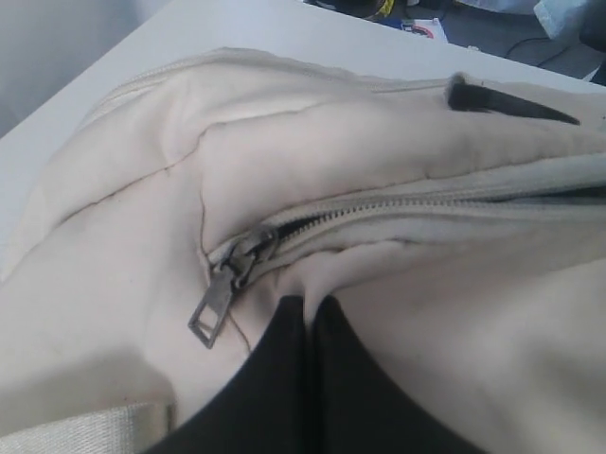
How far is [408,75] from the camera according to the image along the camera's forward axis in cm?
46.9

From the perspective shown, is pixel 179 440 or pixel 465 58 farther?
pixel 465 58

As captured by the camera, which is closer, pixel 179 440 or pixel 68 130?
pixel 179 440

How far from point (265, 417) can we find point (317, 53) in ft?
1.518

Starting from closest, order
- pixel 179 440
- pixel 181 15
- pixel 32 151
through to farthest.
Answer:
pixel 179 440, pixel 32 151, pixel 181 15

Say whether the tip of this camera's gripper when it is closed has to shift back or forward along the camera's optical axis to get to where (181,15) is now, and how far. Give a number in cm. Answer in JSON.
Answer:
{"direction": "forward", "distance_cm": 41.1}

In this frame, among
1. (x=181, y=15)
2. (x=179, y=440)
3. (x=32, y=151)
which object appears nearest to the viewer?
(x=179, y=440)

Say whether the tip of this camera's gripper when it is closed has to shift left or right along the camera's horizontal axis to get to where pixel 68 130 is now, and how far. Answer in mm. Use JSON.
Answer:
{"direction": "left", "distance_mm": 197}

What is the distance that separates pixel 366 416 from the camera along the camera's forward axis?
6.8 cm

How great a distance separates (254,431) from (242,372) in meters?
0.018

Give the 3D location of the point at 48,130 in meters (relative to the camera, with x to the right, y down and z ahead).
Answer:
(-0.213, -0.063, 0.397)

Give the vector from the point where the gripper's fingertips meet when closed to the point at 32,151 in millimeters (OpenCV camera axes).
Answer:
(-218, -76, 260)

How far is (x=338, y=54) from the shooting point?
48.9cm

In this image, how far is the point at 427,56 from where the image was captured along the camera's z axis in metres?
0.491

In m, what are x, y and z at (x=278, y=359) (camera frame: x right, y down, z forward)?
(-0.004, 0.028, 0.085)

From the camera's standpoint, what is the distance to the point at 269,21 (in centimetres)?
52.8

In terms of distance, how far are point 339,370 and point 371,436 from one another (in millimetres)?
19

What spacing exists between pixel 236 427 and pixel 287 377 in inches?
0.64

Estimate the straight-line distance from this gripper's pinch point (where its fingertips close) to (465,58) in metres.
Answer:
0.450

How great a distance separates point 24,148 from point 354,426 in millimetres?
401

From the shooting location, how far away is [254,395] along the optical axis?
7.4 cm

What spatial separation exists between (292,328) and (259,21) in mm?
493

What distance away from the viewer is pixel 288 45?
49.7 cm

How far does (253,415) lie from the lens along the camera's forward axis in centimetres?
6.8

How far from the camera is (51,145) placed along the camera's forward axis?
384 millimetres

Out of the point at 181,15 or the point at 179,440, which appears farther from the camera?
the point at 181,15

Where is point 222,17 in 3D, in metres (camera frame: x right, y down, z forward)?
(-0.088, -0.214, 0.532)
